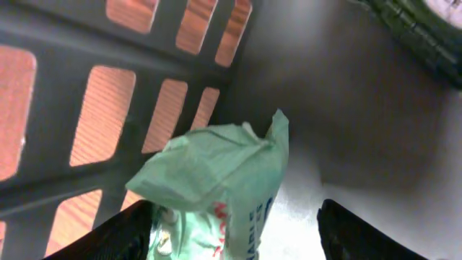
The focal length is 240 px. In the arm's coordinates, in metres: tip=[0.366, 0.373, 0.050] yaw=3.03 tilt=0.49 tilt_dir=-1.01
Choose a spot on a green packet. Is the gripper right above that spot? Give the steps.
Green packet: at (217, 173)
Spot straight below the gripper: (230, 213)
Offset right in the image ≈ 0.001 m
Offset up in the image ≈ 0.020 m
Image right, in the arm's axes = (cos(yaw), sin(yaw)) = (cos(3.03), sin(3.03)) = (-0.994, 0.111)
Image up, in the arm's axes = (-sin(yaw), cos(yaw)) = (-0.111, -0.994)
Move = offset right × image right + offset up × image up = 0.001 × (-0.994, 0.111) + 0.020 × (-0.111, -0.994) = (-0.003, -0.020) m
Target = tip + move = (0.366, 0.373) + (-0.003, -0.020) = (0.363, 0.353) m
Length of the move = √((-0.003)² + (-0.020)²) = 0.02022 m
Lined up (within 0.02 m)? 0.02022 ≥ 0.02, so no
